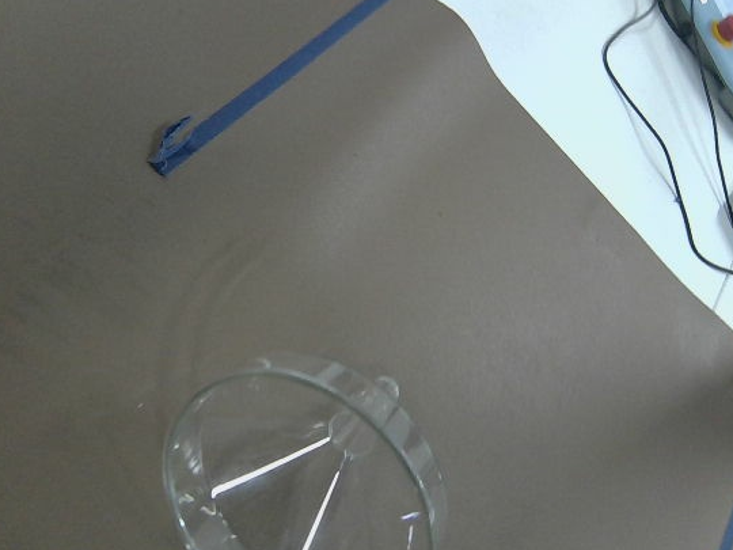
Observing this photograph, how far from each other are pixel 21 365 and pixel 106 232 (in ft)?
0.221

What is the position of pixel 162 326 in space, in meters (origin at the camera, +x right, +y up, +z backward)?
(-0.092, -0.023, -0.288)

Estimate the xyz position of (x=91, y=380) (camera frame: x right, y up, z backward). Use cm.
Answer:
(-11.6, -4.5, -26.9)

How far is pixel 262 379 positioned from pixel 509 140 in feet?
0.754

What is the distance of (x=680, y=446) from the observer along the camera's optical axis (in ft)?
1.328

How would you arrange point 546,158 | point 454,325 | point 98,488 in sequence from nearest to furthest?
point 98,488, point 454,325, point 546,158

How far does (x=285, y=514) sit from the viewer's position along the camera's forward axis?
287 millimetres

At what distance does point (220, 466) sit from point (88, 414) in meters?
0.060

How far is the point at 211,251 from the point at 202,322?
0.035m

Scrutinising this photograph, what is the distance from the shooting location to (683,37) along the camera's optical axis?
0.717 meters

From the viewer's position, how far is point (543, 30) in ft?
2.027

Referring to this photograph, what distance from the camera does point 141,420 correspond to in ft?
0.895

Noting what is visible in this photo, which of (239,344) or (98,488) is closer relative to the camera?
(98,488)

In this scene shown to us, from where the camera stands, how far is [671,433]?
0.404 metres

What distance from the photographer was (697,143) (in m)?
0.678

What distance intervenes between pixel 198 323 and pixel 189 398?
0.034m

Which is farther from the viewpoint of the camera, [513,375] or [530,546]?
[513,375]

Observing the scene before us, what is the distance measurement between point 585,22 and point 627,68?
2.61 inches

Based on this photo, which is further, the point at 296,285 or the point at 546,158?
the point at 546,158

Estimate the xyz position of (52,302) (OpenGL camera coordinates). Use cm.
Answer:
(-13.4, -1.2, -27.1)

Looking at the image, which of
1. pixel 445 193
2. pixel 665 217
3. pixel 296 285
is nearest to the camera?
pixel 296 285

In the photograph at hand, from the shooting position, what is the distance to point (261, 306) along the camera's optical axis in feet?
1.018

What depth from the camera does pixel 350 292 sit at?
1.095ft
